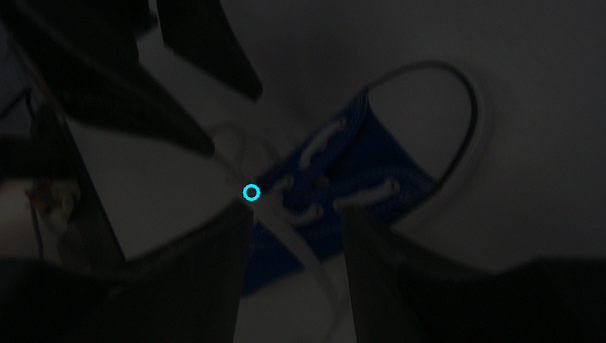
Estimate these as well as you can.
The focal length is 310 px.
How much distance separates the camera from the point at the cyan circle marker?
8 inches
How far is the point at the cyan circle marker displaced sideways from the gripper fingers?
1 inch to the left
